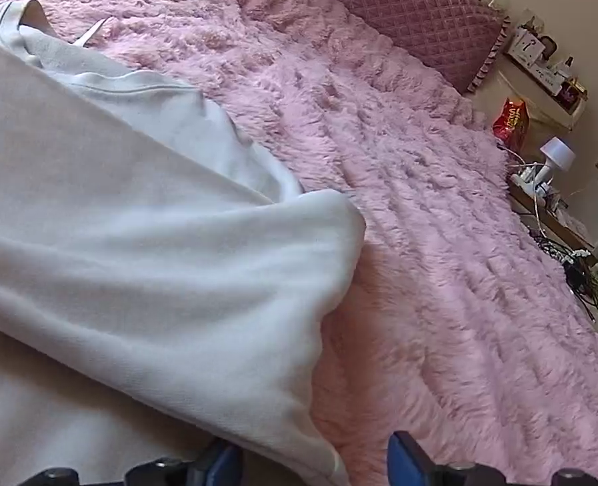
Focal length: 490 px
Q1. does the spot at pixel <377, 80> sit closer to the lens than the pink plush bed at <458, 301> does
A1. no

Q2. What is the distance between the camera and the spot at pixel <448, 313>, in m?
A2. 0.34 meters

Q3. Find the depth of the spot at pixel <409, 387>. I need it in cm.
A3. 22 centimeters

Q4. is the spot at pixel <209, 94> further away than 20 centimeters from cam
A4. yes

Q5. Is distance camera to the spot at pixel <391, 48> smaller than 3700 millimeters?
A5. yes

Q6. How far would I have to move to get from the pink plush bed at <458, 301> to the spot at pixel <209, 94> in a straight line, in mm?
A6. 272 millimeters

